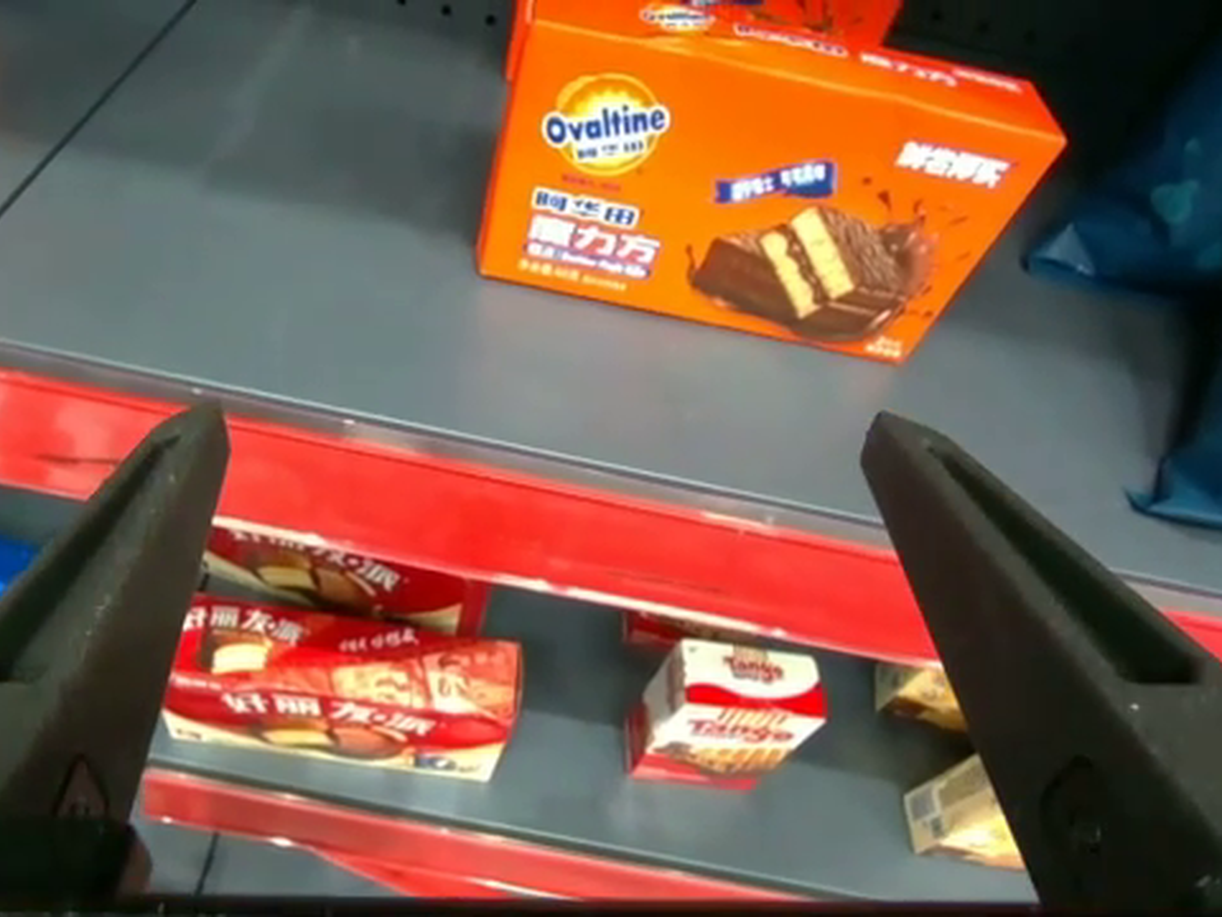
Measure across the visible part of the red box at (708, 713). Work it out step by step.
Physical span ≈ 12.1 cm
Edges: (640, 705), (819, 727)
Span in pixels = sqrt((819 - 640)^2 + (727 - 705)^2) = 180 px
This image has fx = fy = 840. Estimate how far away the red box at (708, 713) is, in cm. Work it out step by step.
Depth = focal length * physical span / span in pixels = 840 * 12.1 / 180 = 56.5 cm
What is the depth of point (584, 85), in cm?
26.1
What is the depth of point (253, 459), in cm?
26.9
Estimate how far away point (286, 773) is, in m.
0.592
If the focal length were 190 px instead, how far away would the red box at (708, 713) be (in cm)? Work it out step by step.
Depth = focal length * physical span / span in pixels = 190 * 12.1 / 180 = 12.8 cm
